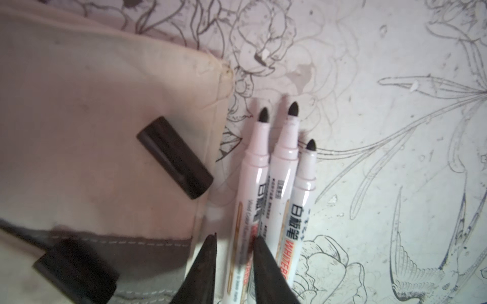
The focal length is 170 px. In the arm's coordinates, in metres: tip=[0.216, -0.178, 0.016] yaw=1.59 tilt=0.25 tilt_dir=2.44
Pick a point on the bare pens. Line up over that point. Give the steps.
Bare pens: pixel (279, 184)
Going straight down, the gripper lands at: (229, 232)
Offset right in the picture ≈ 0.024 m
Offset up in the picture ≈ 0.035 m
Picture right, in the arm's axes = (cos(yaw), sin(yaw)) = (cos(1.59), sin(1.59)) = (-0.019, 1.000)
Picture up, in the arm's axes = (-sin(yaw), cos(yaw)) = (-1.000, -0.019)
Move = offset right * picture right + offset up * picture up = 0.024 * (-0.019, 1.000) + 0.035 * (-1.000, -0.019) = (-0.035, 0.023) m
New position = tip + move = (0.216, -0.178) + (-0.035, 0.023) = (0.181, -0.155) m
Length of the move = sqrt((-0.035)^2 + 0.023^2) = 0.042 m
Already lined up (within 0.02 m)? 0.042 >= 0.02, so no
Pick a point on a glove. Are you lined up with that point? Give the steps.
Glove: pixel (105, 105)
Going straight down, the gripper lands at: (229, 232)
Offset right in the picture ≈ -0.051 m
Offset up in the picture ≈ 0.071 m
Picture right, in the arm's axes = (cos(yaw), sin(yaw)) = (cos(1.59), sin(1.59)) = (-0.019, 1.000)
Picture up, in the arm's axes = (-sin(yaw), cos(yaw)) = (-1.000, -0.019)
Move = offset right * picture right + offset up * picture up = -0.051 * (-0.019, 1.000) + 0.071 * (-1.000, -0.019) = (-0.070, -0.052) m
New position = tip + move = (0.216, -0.178) + (-0.070, -0.052) = (0.146, -0.230) m
Length of the move = sqrt((-0.070)^2 + (-0.052)^2) = 0.087 m
Lined up (within 0.02 m)? 0.087 >= 0.02, so no
